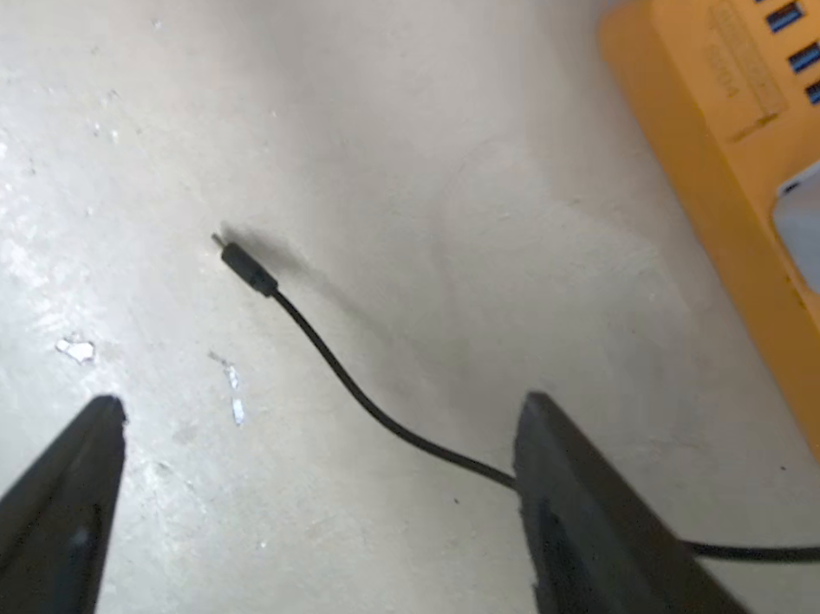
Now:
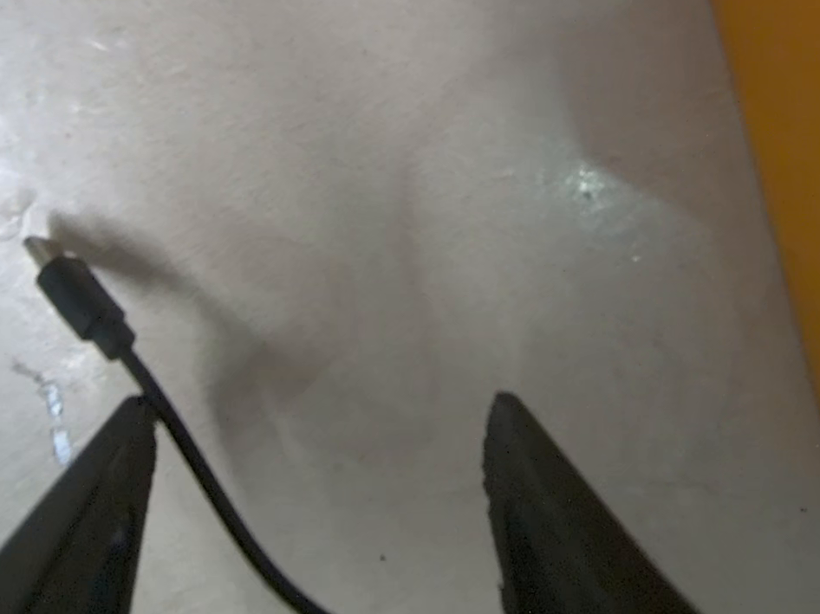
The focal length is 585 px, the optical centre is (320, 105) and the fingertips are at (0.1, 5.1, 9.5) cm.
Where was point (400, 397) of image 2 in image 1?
[458, 375]
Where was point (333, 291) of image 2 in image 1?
[404, 298]
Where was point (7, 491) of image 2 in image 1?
[206, 442]
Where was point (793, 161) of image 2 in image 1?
[692, 190]
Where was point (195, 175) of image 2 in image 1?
[312, 226]
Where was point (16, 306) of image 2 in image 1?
[211, 312]
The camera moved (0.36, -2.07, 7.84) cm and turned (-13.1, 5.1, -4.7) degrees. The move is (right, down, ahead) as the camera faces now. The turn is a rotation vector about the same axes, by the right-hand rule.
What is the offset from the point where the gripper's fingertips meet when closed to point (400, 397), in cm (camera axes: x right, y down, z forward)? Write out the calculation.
Match in image 1: (458, 375)
Lens distortion: small
Corrected for the turn = (458, 375) rotated by (13.1, -5.1, 4.7) degrees = (381, 230)
Parallax in y = 230 - 397 = -167 px
Pixels from centre = 230 - 105 = 125 px
Depth = (focal length × move down - pixels from centre × move ahead) / parallax = (585 × (-2.07) - 125 × 7.84) / (-167) = (-1210.95 - 980) / (-167) = -2190.95 / (-167) = 13.1 cm
Right of the camera ≈ 1.8 cm
Down from the camera ≈ 6.1 cm
From the fingertips = (right, down, depth) - fingertips = (1.8, 6.1, 13.1) - (0.1, 5.1, 9.5) = (1.7, 1.0, 3.6) cm
Between the fingers? no
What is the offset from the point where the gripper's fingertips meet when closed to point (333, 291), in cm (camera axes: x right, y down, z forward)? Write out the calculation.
Match in image 1: (404, 298)
Lens distortion: small
Corrected for the turn = (404, 298) rotated by (13.1, -5.1, 4.7) degrees = (339, 161)
Parallax in y = 161 - 291 = -130 px
Pixels from centre = 161 - 105 = 56 px
Depth = (focal length × move down - pixels from centre × move ahead) / parallax = (585 × (-2.07) - 56 × 7.84) / (-130) = (-1210.95 - 439.04) / (-130) = -1649.99 / (-130) = 12.7 cm
Right of the camera ≈ 0.3 cm
Down from the camera ≈ 3.8 cm
From the fingertips = (right, down, depth) - fingertips = (0.3, 3.8, 12.7) - (0.1, 5.1, 9.5) = (0.2, -1.3, 3.2) cm
Between the fingers? no
